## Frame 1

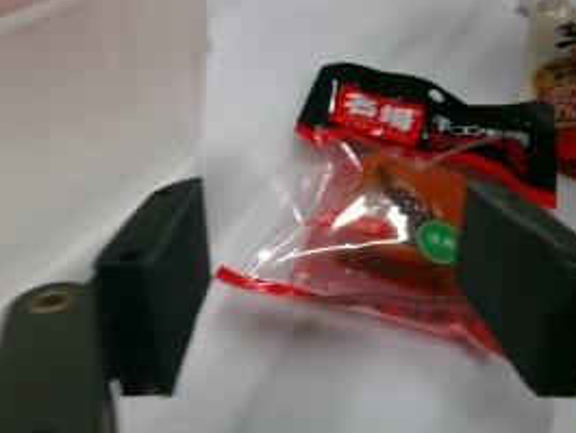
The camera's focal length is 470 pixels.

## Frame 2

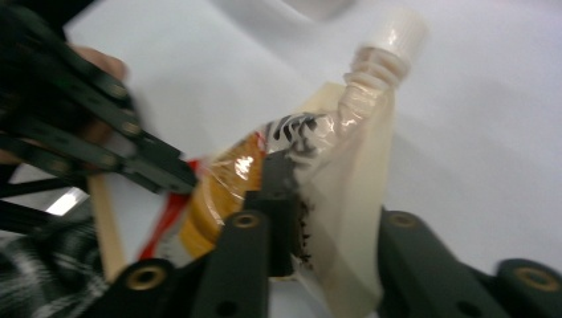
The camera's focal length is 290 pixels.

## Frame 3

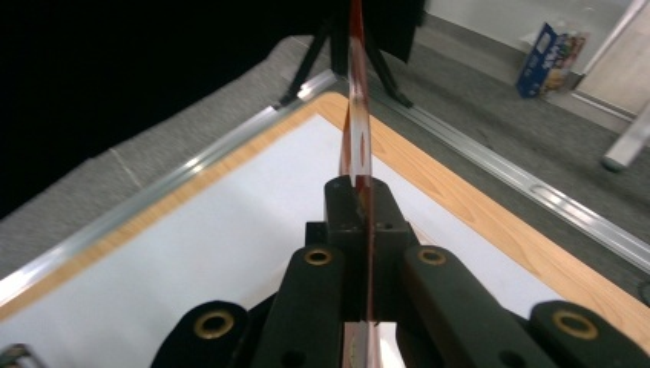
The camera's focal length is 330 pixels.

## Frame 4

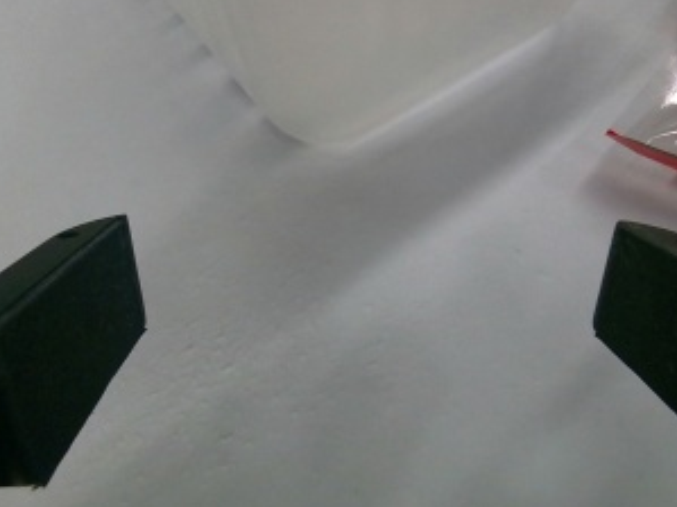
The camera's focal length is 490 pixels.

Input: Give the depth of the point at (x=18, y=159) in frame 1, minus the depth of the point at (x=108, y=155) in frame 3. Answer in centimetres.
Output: -118 cm.
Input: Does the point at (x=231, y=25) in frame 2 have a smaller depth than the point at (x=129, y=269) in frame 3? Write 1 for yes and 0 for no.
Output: 1
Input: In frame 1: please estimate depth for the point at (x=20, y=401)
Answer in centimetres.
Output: 6 cm.
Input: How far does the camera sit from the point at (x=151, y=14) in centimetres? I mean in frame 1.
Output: 14 cm.
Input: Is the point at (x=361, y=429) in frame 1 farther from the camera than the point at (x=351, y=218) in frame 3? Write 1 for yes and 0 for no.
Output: 1
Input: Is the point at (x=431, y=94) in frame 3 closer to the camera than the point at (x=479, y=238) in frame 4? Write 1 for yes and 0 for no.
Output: 0
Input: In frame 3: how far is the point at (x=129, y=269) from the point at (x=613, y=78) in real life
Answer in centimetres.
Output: 190 cm.
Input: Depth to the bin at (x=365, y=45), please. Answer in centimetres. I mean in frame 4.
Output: 13 cm.
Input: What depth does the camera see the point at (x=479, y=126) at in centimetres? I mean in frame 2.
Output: 13 cm.
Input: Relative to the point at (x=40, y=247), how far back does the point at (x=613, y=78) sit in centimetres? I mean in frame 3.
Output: 32 cm.
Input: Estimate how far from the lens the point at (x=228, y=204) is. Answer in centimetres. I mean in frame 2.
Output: 11 cm.
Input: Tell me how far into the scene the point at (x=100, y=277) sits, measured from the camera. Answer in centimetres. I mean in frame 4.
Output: 8 cm.
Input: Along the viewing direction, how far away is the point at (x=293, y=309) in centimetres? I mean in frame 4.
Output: 14 cm.
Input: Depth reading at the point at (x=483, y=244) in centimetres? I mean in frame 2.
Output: 11 cm.
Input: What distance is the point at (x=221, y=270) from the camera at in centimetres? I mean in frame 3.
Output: 35 cm.
